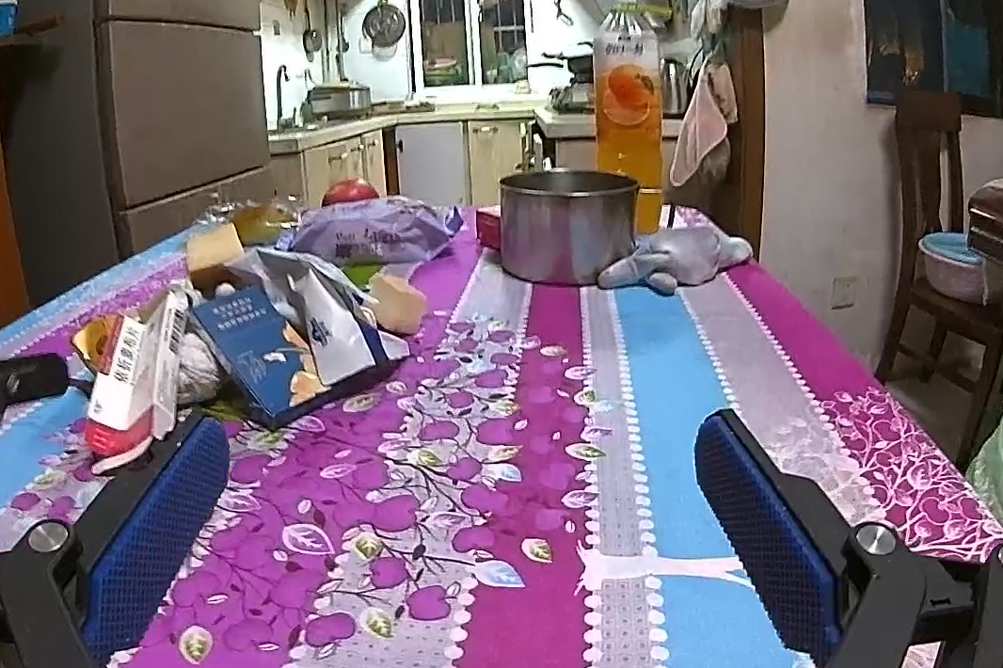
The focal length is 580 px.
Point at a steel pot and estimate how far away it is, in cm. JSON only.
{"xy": [567, 224], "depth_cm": 50.9}
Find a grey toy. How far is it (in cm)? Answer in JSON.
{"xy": [680, 257], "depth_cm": 49.8}
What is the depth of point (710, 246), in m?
0.51
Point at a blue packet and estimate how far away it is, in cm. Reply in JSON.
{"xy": [294, 338], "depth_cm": 36.3}
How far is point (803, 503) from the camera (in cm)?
7.5
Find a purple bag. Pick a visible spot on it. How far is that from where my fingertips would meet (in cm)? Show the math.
Where the fingertips would meet: at (468, 408), depth ~ 12.9 cm
Purple bag: at (379, 233), depth ~ 60.5 cm
Ahead = object depth - fingertip depth = 60.5 - 12.9 = 47.6 cm
Right of the fingertips ~ -8.9 cm
Down from the fingertips ~ -5.3 cm
Straight-line distance = sqrt(ahead**2 + right**2 + down**2) = sqrt(47.6**2 + (-8.9)**2 + (-5.3)**2) = 48.7 cm
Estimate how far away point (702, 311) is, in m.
0.45
